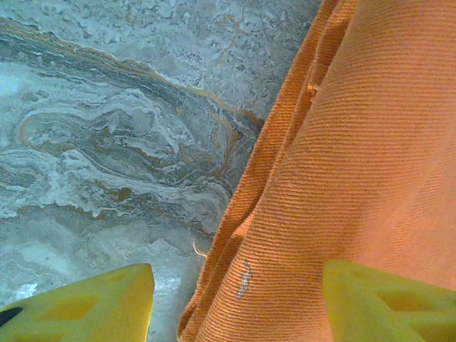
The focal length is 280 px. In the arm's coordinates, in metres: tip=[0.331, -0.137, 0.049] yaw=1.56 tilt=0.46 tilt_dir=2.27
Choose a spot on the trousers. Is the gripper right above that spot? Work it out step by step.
Trousers: pixel (342, 164)
Where the gripper would land: (227, 265)
Offset right in the image ≈ 0.035 m
Offset up in the image ≈ 0.037 m
Image right, in the arm's axes = (cos(yaw), sin(yaw)) = (cos(1.56), sin(1.56)) = (0.011, 1.000)
Image up, in the arm's axes = (-sin(yaw), cos(yaw)) = (-1.000, 0.011)
Move = offset right · image right + offset up · image up = 0.035 · (0.011, 1.000) + 0.037 · (-1.000, 0.011) = (-0.037, 0.035) m
New position = tip + move = (0.331, -0.137) + (-0.037, 0.035) = (0.294, -0.102) m
Distance to move = √((-0.037)² + 0.035²) = 0.051 m
Lined up (within 0.02 m)? 0.051 ≥ 0.02, so no
